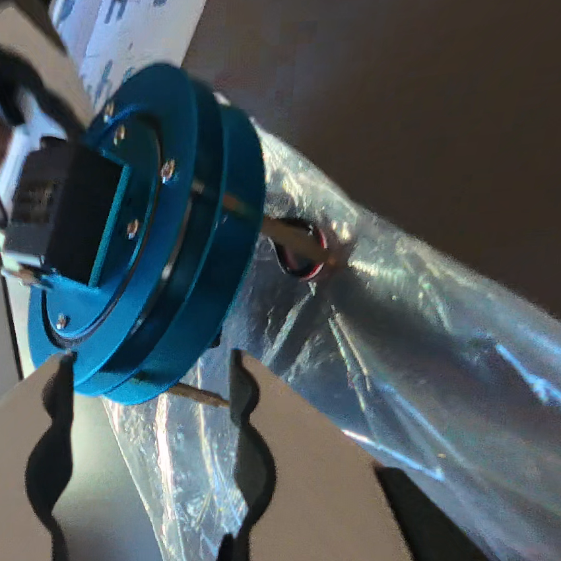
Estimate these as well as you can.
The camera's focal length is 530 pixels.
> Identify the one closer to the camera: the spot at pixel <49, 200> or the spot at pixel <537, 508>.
spot at pixel <537, 508>
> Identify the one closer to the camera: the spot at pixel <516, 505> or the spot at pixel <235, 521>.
spot at pixel <516, 505>
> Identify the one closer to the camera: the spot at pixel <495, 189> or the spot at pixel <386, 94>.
spot at pixel <495, 189>
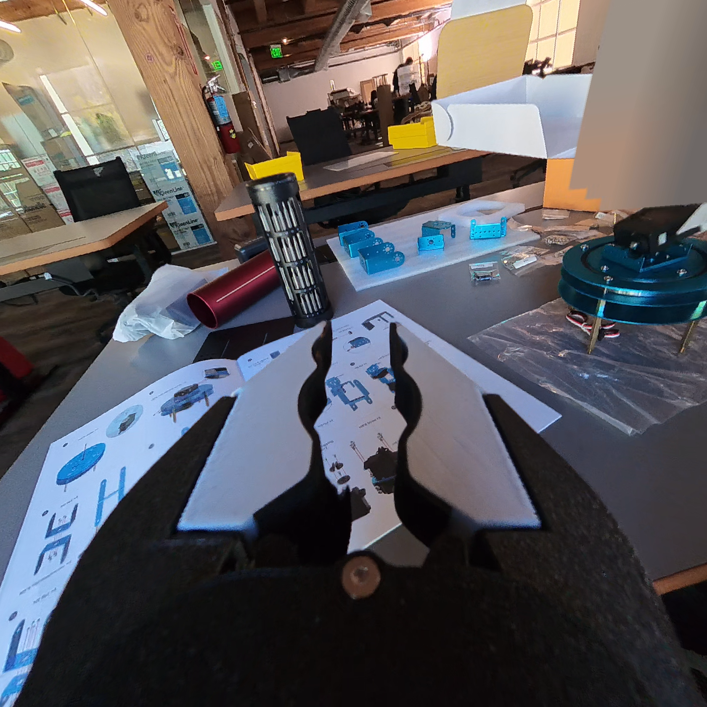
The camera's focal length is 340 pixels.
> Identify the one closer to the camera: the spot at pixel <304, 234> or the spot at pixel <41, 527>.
spot at pixel <41, 527>
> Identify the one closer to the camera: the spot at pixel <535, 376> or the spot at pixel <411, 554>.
spot at pixel <411, 554>
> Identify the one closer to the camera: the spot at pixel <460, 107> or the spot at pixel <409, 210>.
spot at pixel <460, 107>
